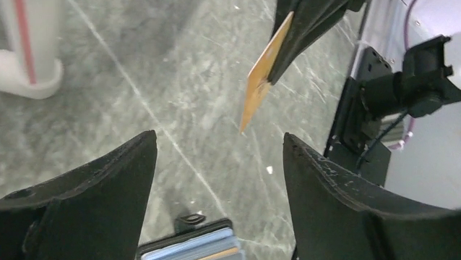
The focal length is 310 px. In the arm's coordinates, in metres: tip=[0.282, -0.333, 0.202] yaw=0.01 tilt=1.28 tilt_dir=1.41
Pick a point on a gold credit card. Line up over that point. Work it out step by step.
Gold credit card: pixel (259, 87)
Where the gripper would land: (131, 175)
Gap right in the picture ~ 0.045 m
Gap up in the picture ~ 0.048 m
Picture right, in the arm's axes = (cos(yaw), sin(yaw)) = (cos(0.01), sin(0.01)) = (1.000, 0.010)
Picture up, in the arm's axes = (-sin(yaw), cos(yaw)) = (-0.010, 1.000)
Move = gap right * picture right + gap up * picture up = 0.045 * (1.000, 0.010) + 0.048 * (-0.010, 1.000) = (0.045, 0.048) m
Goal = tip + move = (0.282, -0.333) + (0.045, 0.048) = (0.327, -0.285) m
Distance to move = sqrt(0.045**2 + 0.048**2) = 0.066 m
Already lined up (within 0.02 m)? 0.066 >= 0.02, so no
